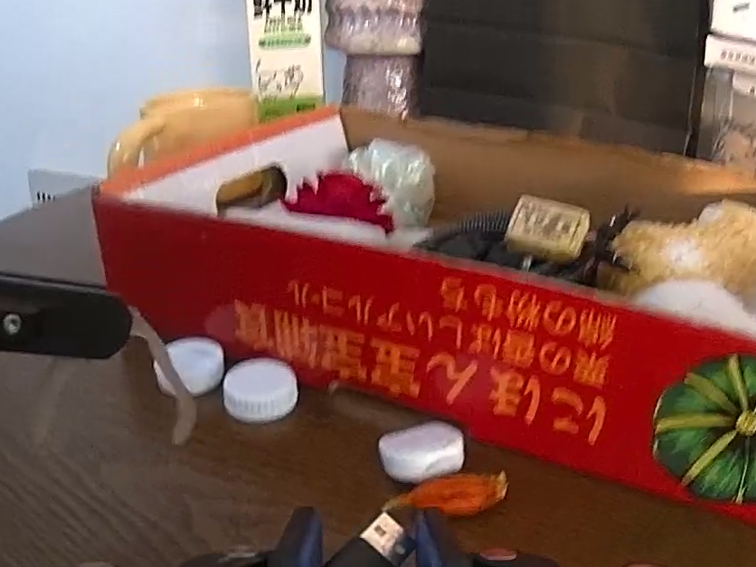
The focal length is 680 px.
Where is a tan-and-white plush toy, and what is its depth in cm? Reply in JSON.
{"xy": [711, 257], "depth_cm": 26.1}
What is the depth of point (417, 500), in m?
0.212
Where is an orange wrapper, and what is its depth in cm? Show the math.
Location: (458, 494)
Edges: (397, 496), (505, 494)
Apparent span = √((505 − 397)² + (496 − 494)²) = 108 px
Actual span ≈ 3.6 cm
Depth = focal length × actual span / apparent span = 680 × 3.6 / 108 = 22.7 cm
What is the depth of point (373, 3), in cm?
58.2
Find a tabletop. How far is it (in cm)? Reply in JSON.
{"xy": [5, 510], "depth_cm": 21.4}
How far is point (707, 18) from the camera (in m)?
0.426
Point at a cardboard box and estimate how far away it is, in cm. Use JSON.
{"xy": [485, 338], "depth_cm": 22.3}
